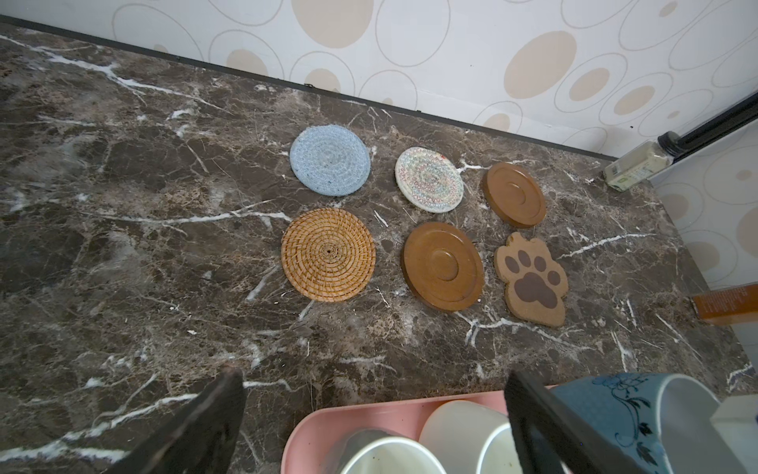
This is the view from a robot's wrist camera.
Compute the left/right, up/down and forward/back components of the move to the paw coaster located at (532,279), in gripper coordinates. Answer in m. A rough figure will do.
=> 0.22 metres to the right, 0.13 metres down and 0.24 metres forward
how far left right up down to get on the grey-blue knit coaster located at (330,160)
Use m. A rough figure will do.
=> 0.06 metres to the left and 0.02 metres up
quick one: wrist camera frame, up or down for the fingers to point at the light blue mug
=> Down
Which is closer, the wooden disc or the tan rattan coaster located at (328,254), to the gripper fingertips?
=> The tan rattan coaster
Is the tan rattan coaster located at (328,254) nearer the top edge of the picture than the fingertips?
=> Yes
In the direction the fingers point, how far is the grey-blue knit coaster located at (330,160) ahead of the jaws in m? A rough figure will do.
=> ~0.29 metres
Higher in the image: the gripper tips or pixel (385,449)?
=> The gripper tips
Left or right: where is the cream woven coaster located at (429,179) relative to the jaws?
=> Right
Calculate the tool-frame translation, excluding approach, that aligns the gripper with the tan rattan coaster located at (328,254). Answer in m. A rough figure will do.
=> 0.05 metres to the left and 0.06 metres down
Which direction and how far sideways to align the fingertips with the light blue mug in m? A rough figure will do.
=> 0.17 metres to the right
